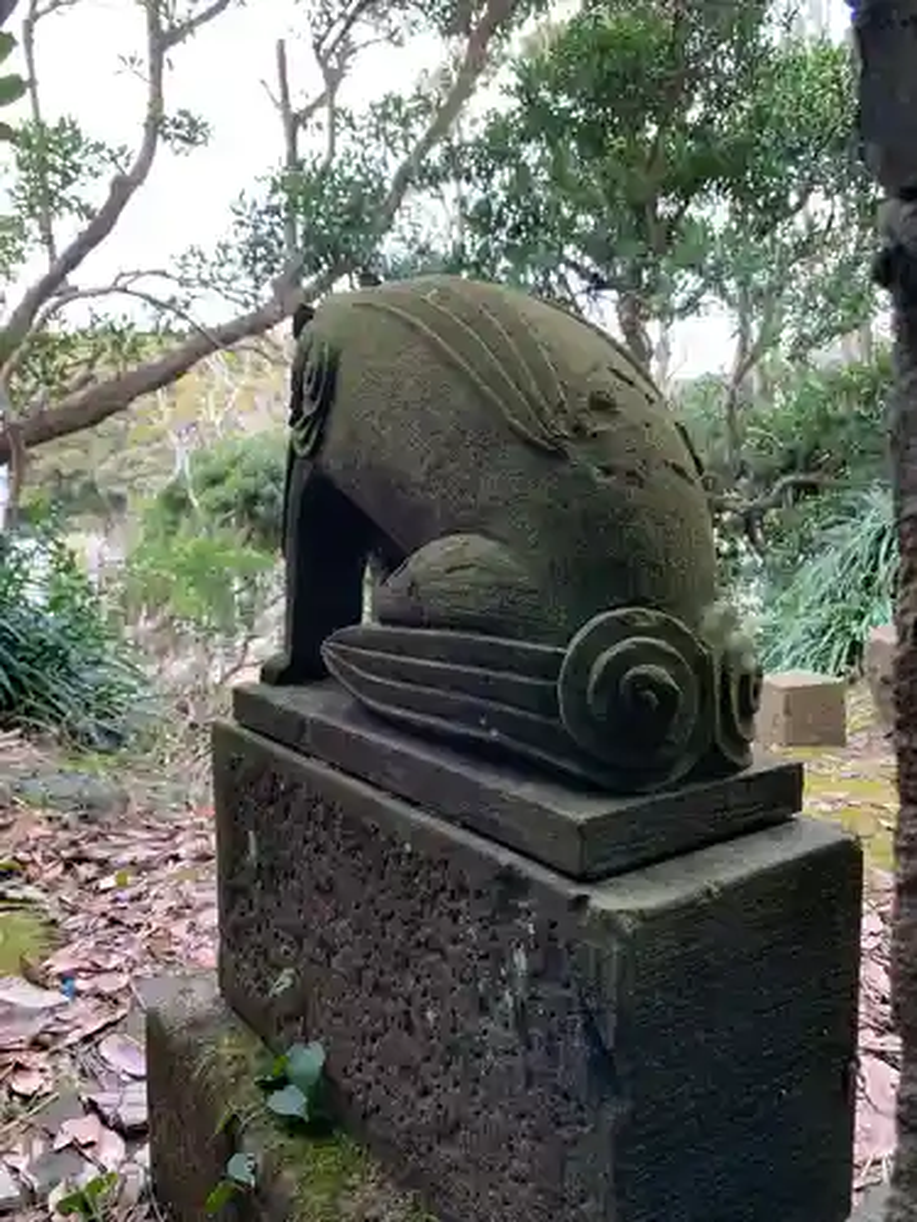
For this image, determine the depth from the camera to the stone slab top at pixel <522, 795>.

177 cm

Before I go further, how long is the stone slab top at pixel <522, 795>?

56 cm

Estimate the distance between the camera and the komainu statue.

184 cm

